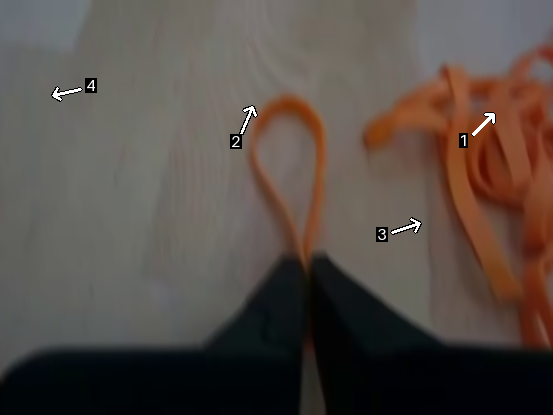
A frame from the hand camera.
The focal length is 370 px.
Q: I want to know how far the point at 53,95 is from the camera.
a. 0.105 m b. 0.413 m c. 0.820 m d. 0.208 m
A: a
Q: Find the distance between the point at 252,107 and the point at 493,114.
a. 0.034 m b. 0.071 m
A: b
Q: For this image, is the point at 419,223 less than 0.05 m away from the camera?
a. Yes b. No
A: b
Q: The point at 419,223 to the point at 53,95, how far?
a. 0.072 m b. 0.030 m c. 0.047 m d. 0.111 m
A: d
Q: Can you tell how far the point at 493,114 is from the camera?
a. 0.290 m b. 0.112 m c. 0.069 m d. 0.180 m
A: b
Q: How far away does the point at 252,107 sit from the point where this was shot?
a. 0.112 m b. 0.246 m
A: a
